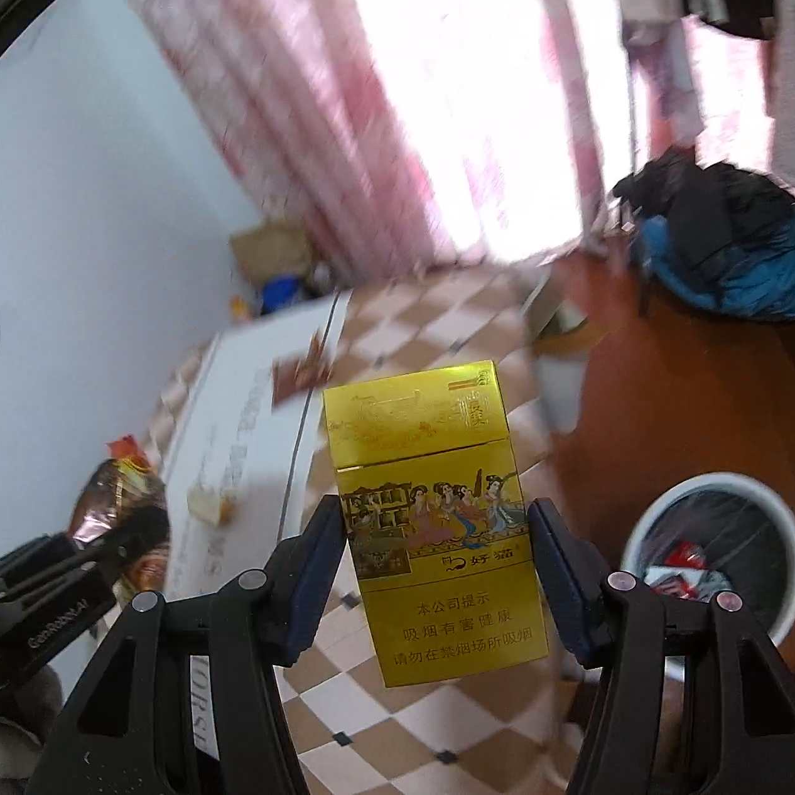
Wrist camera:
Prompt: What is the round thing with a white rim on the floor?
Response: A trash bin

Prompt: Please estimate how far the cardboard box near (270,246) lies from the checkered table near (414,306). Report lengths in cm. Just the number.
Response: 87.0

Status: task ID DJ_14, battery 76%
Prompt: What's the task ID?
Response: DJ_14

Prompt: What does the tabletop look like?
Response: It has a brown and white diamond pattern with small dark squares.

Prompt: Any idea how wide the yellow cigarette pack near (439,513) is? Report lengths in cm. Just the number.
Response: 5.7

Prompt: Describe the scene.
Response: A gripper holds a gold pack with Chinese text and painted figures above a patterned table. Behind it, bright light comes through pink and white curtains. A lined bin and a pile of dark and blue fabric are on the right, over a reddish-brown floor.

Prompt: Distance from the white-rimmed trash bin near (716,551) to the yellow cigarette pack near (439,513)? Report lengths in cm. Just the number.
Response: 58.2

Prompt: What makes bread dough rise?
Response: Yeast

